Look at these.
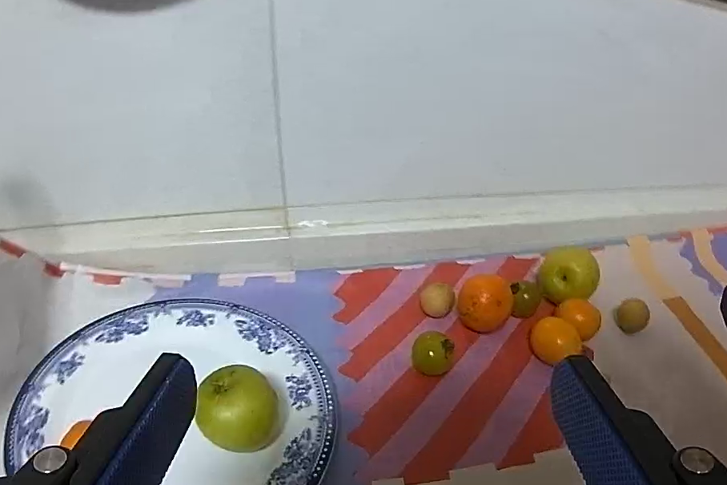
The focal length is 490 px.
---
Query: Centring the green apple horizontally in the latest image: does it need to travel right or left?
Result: right
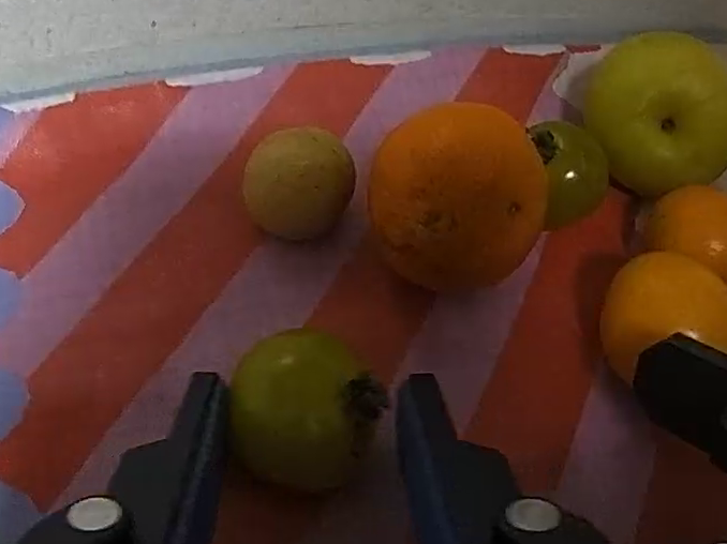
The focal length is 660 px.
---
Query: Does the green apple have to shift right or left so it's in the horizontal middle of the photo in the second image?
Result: left
